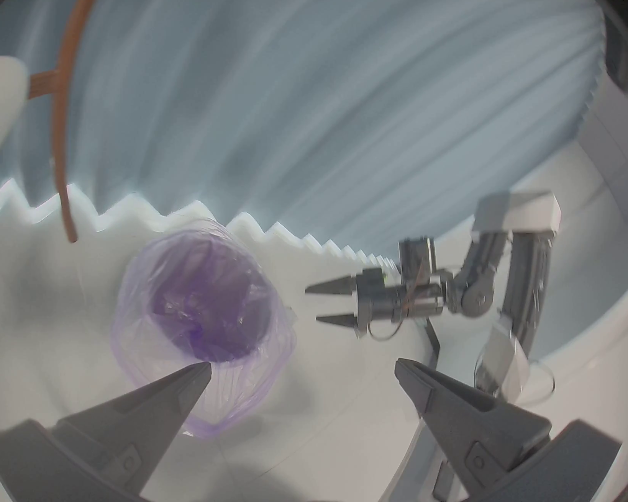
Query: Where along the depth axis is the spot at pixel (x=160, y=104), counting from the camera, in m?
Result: 0.318 m
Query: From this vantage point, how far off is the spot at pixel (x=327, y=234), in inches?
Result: 42.9 in
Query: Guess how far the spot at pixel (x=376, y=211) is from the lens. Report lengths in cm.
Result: 102.5 cm
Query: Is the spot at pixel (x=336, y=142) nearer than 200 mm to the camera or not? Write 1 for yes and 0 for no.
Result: 0
